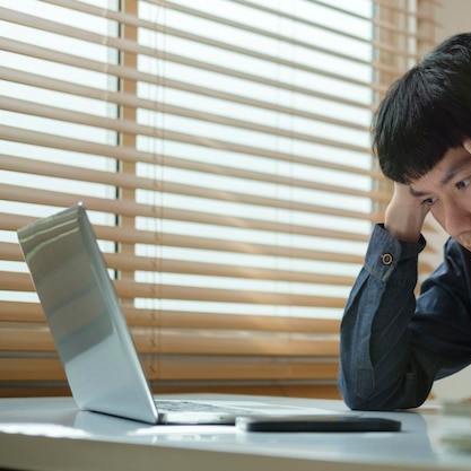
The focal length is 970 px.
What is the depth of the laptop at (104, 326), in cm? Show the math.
Edges: (75, 205), (323, 412)
Physical span across the view ≈ 33.7 cm
Span in the image = √((323 − 75)² + (412 − 205)²) = 323 px
Distance from the camera = focal length × physical span / span in the image = 970 × 33.7 / 323 = 101.2 cm
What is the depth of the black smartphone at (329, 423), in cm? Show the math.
Edges: (235, 423), (401, 424)
Physical span across the view ≈ 15.1 cm
Span in the image = √((401 − 235)² + (424 − 423)²) = 166 px
Distance from the camera = focal length × physical span / span in the image = 970 × 15.1 / 166 = 88.2 cm
